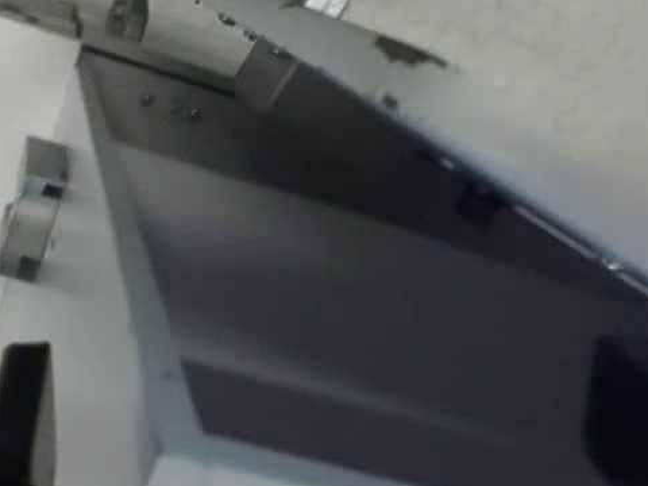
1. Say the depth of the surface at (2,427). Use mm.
The camera is 122 mm from the surface at (2,427).
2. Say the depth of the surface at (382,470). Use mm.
The camera is 165 mm from the surface at (382,470).
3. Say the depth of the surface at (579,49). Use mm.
The camera is 1105 mm from the surface at (579,49).
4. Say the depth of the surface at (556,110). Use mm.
The camera is 1122 mm from the surface at (556,110).
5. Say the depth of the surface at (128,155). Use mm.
The camera is 315 mm from the surface at (128,155).
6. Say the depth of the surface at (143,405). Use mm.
The camera is 167 mm from the surface at (143,405).
